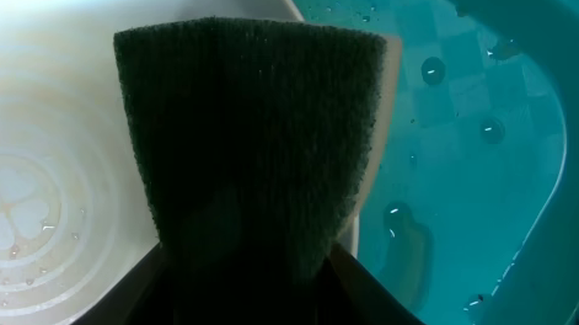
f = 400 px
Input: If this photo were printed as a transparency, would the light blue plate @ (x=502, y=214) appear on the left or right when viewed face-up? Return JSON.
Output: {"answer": "right"}
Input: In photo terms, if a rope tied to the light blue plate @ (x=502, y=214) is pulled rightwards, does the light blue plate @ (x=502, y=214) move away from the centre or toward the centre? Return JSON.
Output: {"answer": "away from the centre"}
